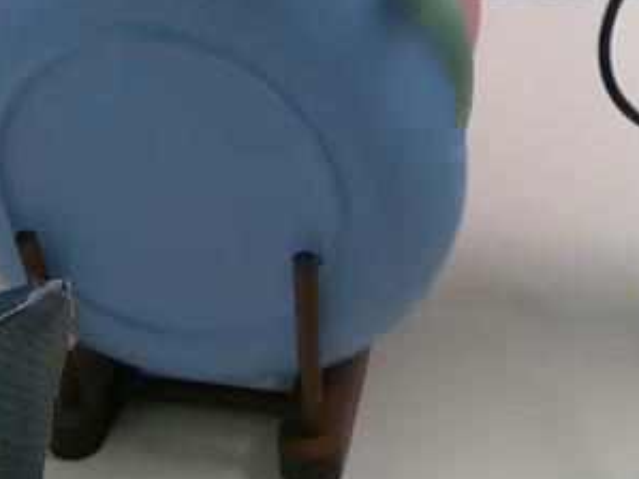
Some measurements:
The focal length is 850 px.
[request] If you measured straight from the dark wooden rack at pixel 306,426 to the spot at 88,50 with a ruler, what would you get? (Unit: centimeters) Answer in a sentence.
[reply] The real-world distance between the dark wooden rack at pixel 306,426 and the spot at 88,50 is approximately 15.0 cm.
[request] Compared with the spot at 204,321, is the spot at 154,405 closer to the camera?
[reply] No
[request] depth of the dark wooden rack at pixel 306,426
(Unit: centimeters) Answer in a sentence.
[reply] The depth at the dark wooden rack at pixel 306,426 is 30.1 cm.
[request] depth of the spot at 204,477
(Unit: centimeters) Answer in a sentence.
[reply] Seen from the camera, the spot at 204,477 lies at a depth of 30.9 cm.
